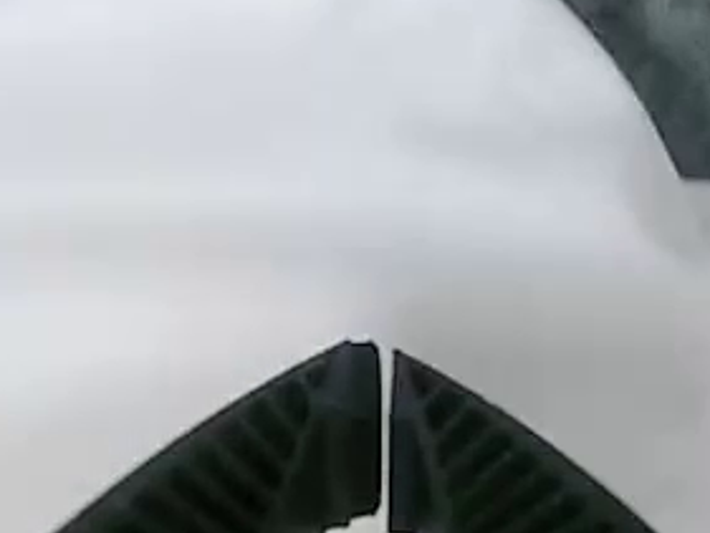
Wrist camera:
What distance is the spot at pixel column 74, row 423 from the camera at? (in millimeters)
153 mm
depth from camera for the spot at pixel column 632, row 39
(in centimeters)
15.3 cm
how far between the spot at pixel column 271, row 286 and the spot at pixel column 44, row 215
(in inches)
1.2 in
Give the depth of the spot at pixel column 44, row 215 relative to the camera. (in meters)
0.146 m
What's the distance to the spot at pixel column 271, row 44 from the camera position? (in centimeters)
14.1 cm
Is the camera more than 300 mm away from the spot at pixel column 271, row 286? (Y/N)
N
